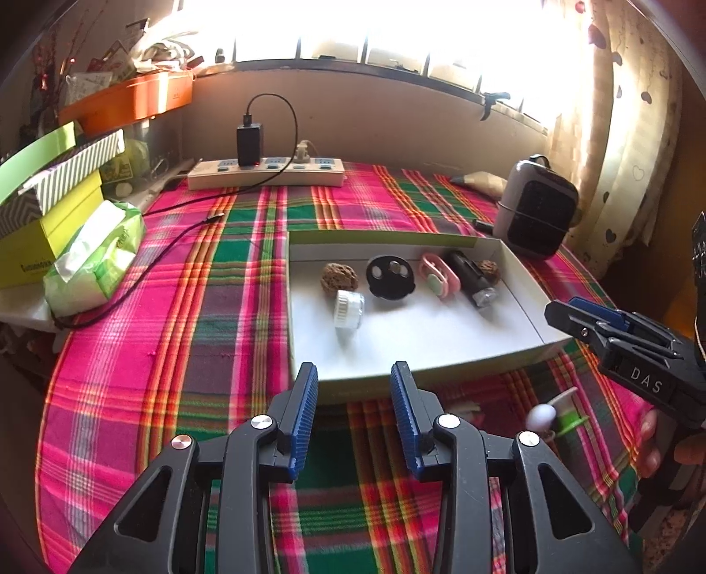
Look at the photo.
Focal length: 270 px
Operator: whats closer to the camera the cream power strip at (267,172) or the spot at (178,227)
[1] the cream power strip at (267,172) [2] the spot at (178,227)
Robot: 2
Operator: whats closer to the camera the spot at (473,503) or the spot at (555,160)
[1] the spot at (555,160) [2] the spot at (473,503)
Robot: 2
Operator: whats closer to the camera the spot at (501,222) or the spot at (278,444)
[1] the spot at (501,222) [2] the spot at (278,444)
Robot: 2
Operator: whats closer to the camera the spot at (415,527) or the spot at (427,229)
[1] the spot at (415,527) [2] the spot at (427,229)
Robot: 1
